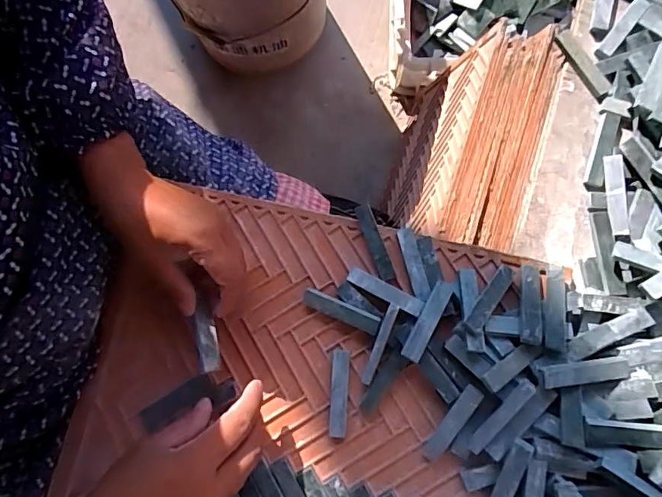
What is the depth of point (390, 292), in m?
0.366
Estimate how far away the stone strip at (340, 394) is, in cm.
36.4
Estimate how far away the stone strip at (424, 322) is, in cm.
35.1
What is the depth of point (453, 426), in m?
0.340
